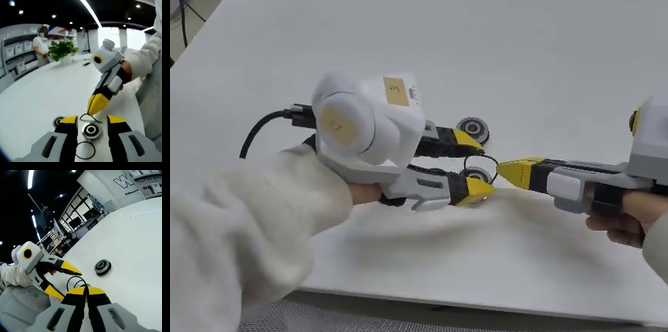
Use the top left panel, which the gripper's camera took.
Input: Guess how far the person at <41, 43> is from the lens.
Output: 1168 mm
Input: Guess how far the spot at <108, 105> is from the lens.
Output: 196 mm
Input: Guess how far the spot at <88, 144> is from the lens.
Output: 104 mm
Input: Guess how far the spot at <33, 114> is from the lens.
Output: 196 mm
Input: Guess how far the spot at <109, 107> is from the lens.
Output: 189 mm
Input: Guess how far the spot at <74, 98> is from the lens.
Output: 254 mm
